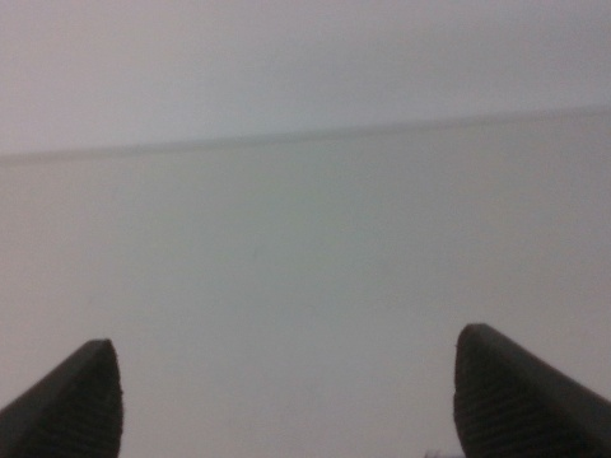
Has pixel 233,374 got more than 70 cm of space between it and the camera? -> No
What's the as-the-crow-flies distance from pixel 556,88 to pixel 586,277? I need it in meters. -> 0.182 m
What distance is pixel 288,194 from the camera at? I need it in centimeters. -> 55.3 cm
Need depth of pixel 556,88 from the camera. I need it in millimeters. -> 554 mm
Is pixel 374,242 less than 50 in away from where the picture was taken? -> Yes
